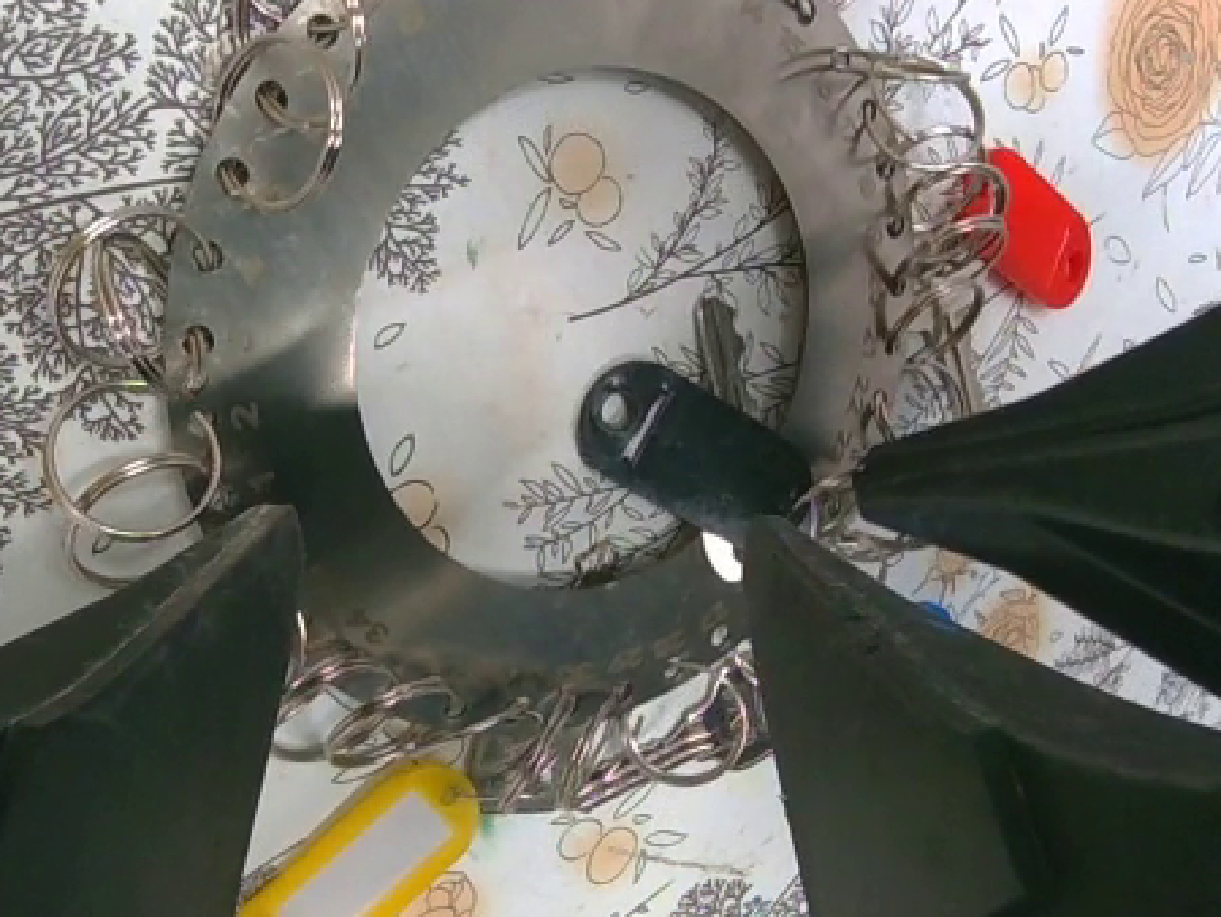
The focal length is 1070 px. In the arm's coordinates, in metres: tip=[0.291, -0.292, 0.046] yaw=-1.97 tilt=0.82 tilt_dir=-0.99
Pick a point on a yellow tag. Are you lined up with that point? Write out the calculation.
Yellow tag: at (405, 828)
Going straight down, the gripper lands at: (435, 490)
Offset right in the picture ≈ -0.006 m
Offset up in the picture ≈ -0.060 m
Picture right, in the arm's axes = (cos(yaw), sin(yaw)) = (cos(-1.97), sin(-1.97)) = (-0.389, -0.921)
Picture up, in the arm's axes = (-sin(yaw), cos(yaw)) = (0.921, -0.389)
Move = offset right × picture right + offset up × picture up = -0.006 × (-0.389, -0.921) + (-0.060) × (0.921, -0.389) = (-0.053, 0.029) m
Target = tip + move = (0.291, -0.292) + (-0.053, 0.029) = (0.238, -0.263) m
Distance to move = √((-0.053)² + 0.029²) = 0.060 m
Lined up (within 0.02 m)? 0.060 ≥ 0.02, so no
